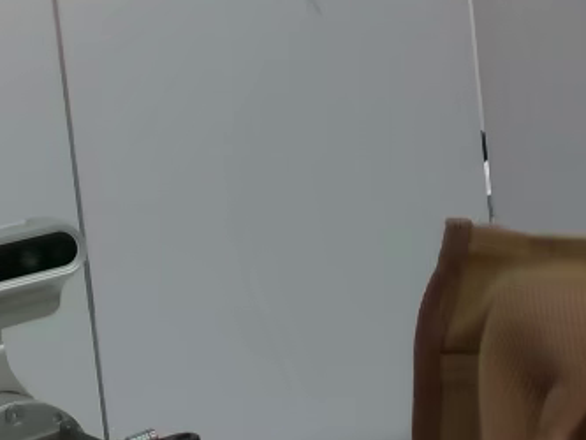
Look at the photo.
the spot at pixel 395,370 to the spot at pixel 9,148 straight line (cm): 40
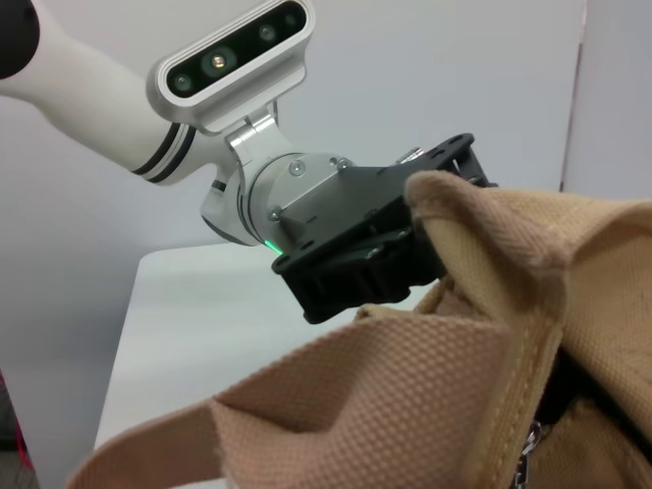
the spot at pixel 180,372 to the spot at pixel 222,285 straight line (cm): 15
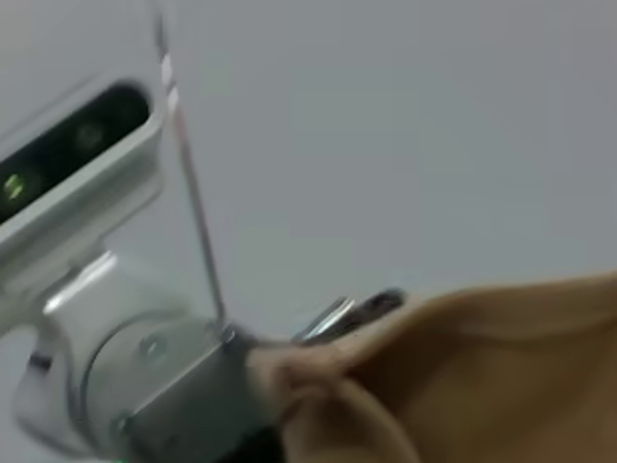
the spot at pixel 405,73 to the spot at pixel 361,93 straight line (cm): 3
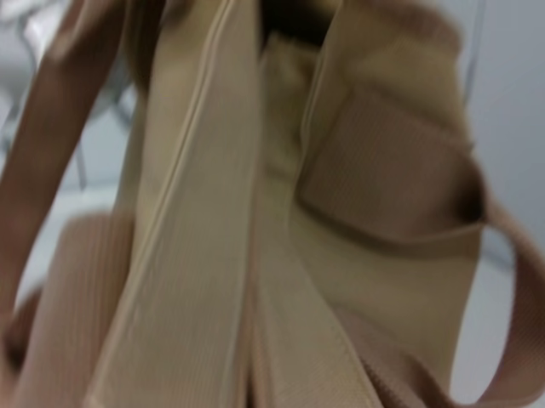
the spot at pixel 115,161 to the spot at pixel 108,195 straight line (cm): 12
